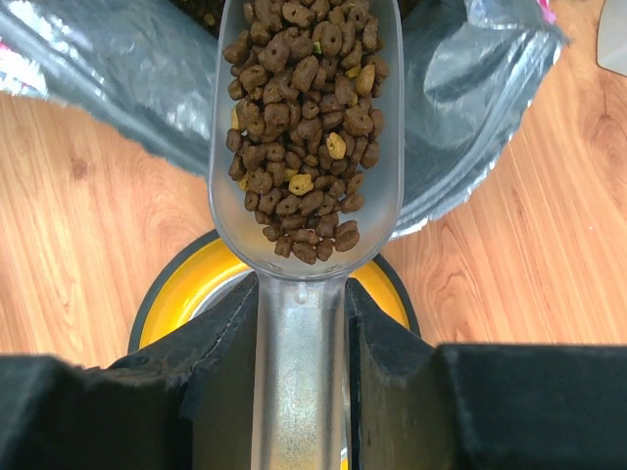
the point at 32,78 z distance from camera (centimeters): 12.9
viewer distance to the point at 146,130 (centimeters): 15.3
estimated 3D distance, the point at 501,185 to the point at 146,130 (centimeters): 29.4
